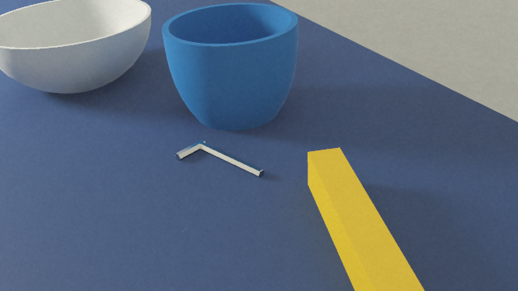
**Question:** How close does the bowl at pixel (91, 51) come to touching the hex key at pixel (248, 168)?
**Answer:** 12.0 centimeters

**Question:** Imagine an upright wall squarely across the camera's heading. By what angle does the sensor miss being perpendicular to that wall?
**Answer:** 60°

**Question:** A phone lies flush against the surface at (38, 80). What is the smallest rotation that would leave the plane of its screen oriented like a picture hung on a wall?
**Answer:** 33°

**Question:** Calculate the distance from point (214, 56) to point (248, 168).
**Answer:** 7.8 centimeters

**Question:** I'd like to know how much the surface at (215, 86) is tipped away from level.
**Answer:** 84°

